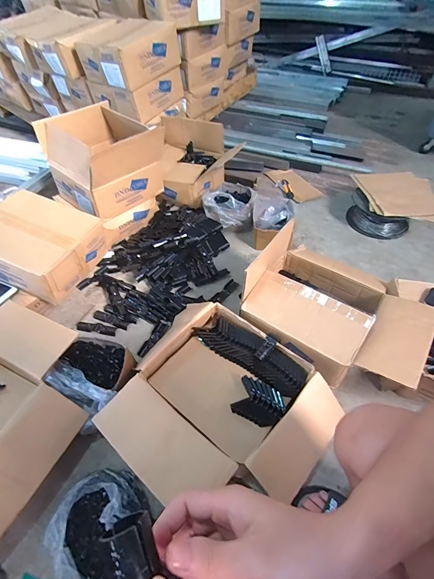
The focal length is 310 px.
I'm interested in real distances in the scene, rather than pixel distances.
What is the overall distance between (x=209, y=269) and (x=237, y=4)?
133.2cm

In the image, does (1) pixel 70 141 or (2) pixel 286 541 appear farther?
(1) pixel 70 141

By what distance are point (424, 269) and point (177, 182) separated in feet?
3.253

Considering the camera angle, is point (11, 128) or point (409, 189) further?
point (11, 128)

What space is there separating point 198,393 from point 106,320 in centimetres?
41.2

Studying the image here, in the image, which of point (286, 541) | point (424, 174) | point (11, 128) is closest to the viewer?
point (286, 541)

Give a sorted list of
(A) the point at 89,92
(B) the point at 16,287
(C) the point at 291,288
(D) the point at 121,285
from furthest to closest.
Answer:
(A) the point at 89,92 > (D) the point at 121,285 > (B) the point at 16,287 > (C) the point at 291,288

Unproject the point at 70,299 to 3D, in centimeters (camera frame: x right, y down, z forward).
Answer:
(-50.6, 3.5, 106.2)

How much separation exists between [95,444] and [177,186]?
95.8cm

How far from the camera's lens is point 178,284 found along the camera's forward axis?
3.464 ft

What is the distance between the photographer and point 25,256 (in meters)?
0.851

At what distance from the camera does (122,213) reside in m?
1.138

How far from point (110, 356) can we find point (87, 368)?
6.4 cm

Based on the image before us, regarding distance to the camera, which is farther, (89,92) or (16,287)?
(89,92)

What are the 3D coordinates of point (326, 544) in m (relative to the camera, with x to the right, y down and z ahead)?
(0.075, 0.175, 0.211)

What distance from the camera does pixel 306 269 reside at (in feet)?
3.185

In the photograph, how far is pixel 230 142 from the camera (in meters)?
1.604

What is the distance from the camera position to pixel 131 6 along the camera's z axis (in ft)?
4.399

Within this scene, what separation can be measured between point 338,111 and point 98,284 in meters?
1.887

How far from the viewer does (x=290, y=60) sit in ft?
7.544

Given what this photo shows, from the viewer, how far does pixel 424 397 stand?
0.753m

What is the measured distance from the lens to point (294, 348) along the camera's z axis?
2.576ft

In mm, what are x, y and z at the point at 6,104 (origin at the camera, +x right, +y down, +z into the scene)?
(-1140, -1002, 1662)
